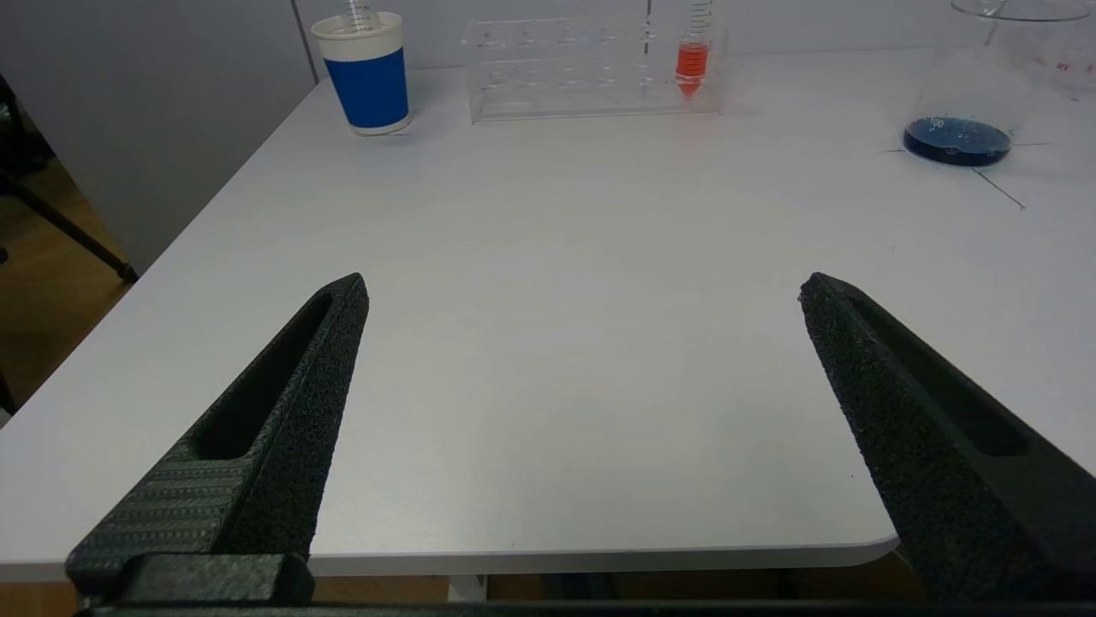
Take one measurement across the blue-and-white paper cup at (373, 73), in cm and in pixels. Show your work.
Real size ≈ 6.7 cm
Opposite edges: (331, 78), (405, 70)
Size in pixels = √((405 - 331)² + (78 - 70)²) = 74 px
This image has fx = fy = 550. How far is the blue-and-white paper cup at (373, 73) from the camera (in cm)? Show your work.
Distance = focal length × real size / size in pixels = 550 × 6.7 / 74 = 49.8 cm
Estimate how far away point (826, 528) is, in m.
0.216
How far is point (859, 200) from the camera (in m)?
0.395
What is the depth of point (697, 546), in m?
0.213
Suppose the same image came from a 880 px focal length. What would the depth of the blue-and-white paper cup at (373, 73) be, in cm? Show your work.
Distance = focal length × real size / size in pixels = 880 × 6.7 / 74 = 79.7 cm
